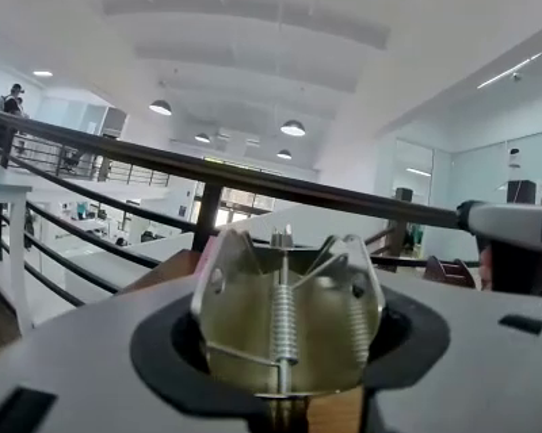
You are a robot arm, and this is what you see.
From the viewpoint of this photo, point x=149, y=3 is 6.9 ft away.
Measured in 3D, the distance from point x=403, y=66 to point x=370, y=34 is 3.1 ft.
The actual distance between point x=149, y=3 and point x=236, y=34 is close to 5.7 ft.
